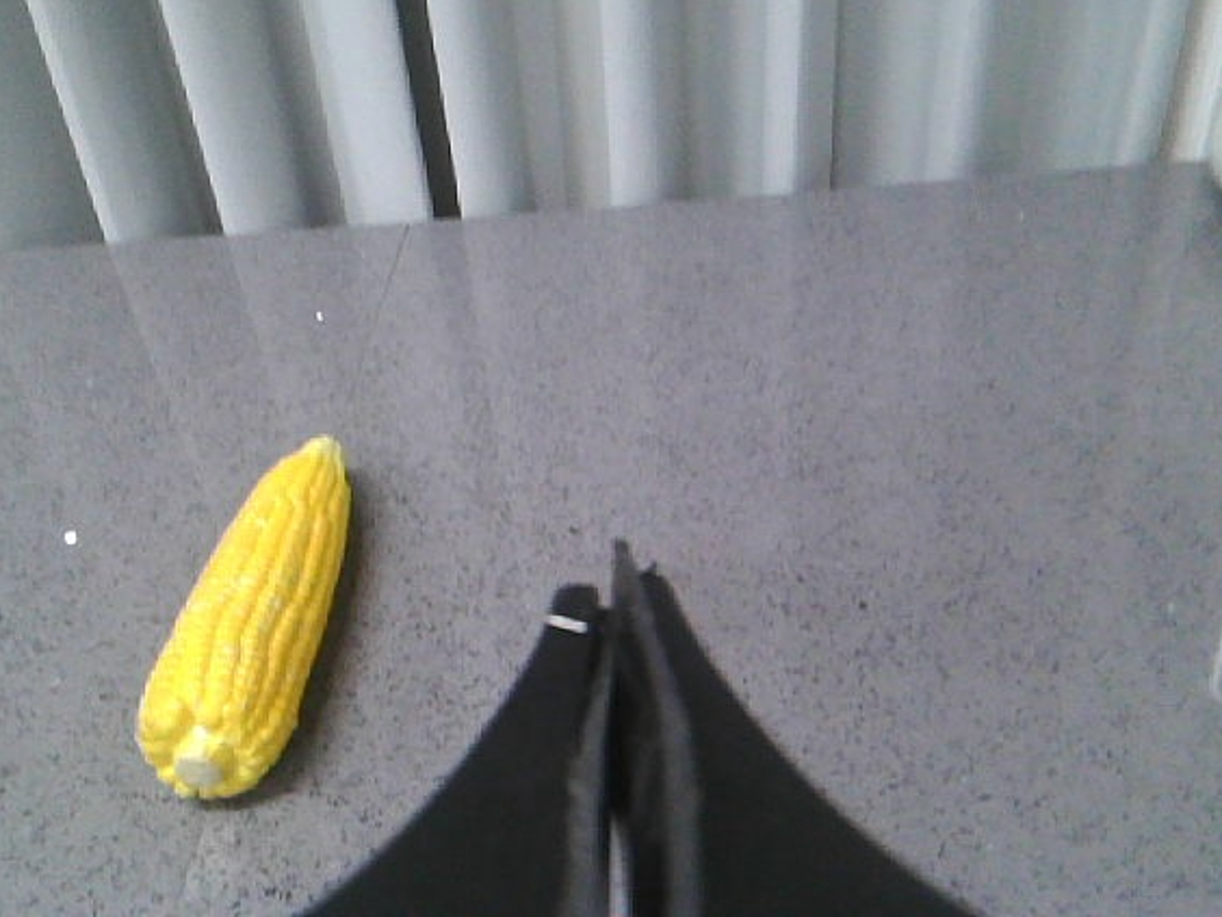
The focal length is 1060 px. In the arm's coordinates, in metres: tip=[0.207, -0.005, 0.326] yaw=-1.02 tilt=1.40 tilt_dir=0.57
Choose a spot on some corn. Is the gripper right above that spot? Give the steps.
Corn: pixel (222, 699)
Going straight down, the gripper lands: below the image
Error right in the image: about -0.145 m
Error up in the image: about 0.161 m
Image right, in the arm's axes = (cos(yaw), sin(yaw)) = (cos(-1.02), sin(-1.02)) = (0.523, -0.852)
Image up, in the arm's axes = (-sin(yaw), cos(yaw)) = (0.852, 0.523)
Move = error right * image right + error up * image up = -0.145 * (0.523, -0.852) + 0.161 * (0.852, 0.523) = (0.061, 0.208) m
New position = tip + move = (0.207, -0.005) + (0.061, 0.208) = (0.268, 0.203) m
Distance to move = sqrt(0.061^2 + 0.208^2) = 0.217 m
Lined up (within 0.02 m)? 0.217 >= 0.02, so no
